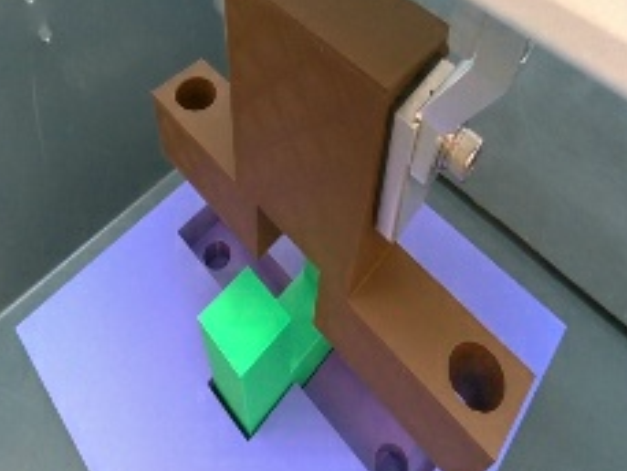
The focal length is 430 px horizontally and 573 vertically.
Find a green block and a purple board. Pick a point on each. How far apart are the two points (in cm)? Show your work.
Green block: pixel (245, 327), depth ≈ 18.8 cm
Purple board: pixel (119, 349), depth ≈ 23.8 cm
Gap in the image plane ≈ 7.9 cm
Depth gap = 23.8 - 18.8 = 5.0 cm
Total distance = √(gap in the image plane² + depth gap²) = √(7.9² + 5.0²) = 9.3 cm
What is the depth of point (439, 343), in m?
0.14
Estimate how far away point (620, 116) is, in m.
0.30
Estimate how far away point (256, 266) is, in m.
0.29
